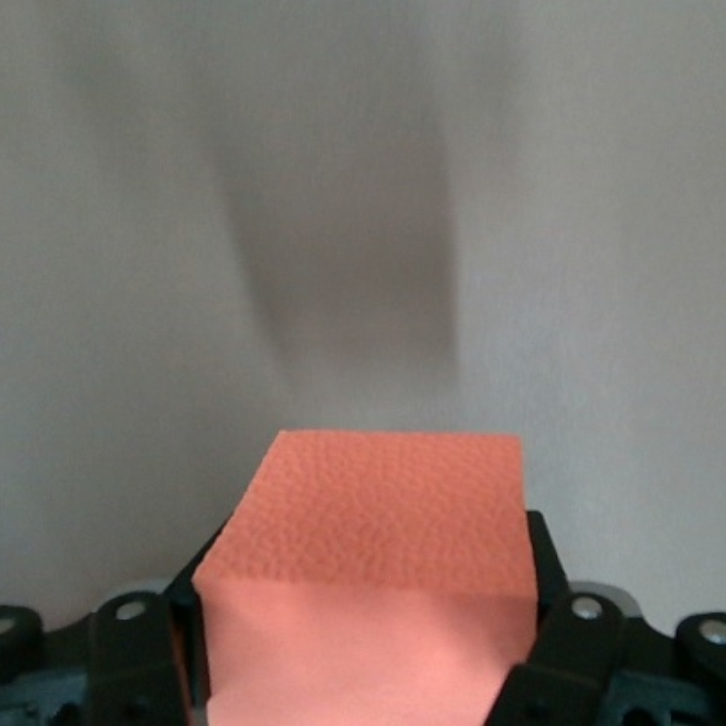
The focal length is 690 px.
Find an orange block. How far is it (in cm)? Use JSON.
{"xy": [364, 584], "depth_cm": 11.6}
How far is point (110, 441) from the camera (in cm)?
26.2
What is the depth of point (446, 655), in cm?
11.8
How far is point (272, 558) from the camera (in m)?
0.12
